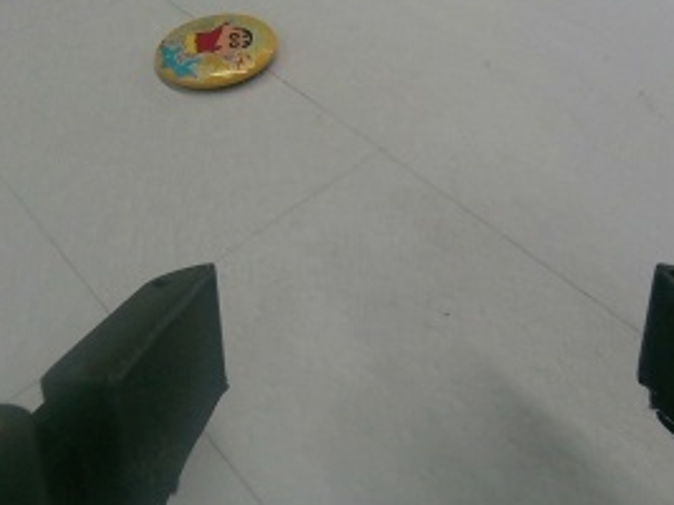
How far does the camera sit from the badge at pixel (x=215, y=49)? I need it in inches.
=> Its depth is about 8.0 inches.
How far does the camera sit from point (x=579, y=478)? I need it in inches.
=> Its depth is about 4.5 inches.
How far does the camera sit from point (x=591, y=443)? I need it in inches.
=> Its depth is about 4.7 inches.
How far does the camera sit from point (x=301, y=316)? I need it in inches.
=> Its depth is about 5.6 inches.
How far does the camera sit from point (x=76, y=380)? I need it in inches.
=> Its depth is about 2.5 inches.
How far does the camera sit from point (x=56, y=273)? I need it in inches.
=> Its depth is about 6.1 inches.
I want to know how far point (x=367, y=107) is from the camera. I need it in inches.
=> It's roughly 7.5 inches from the lens.
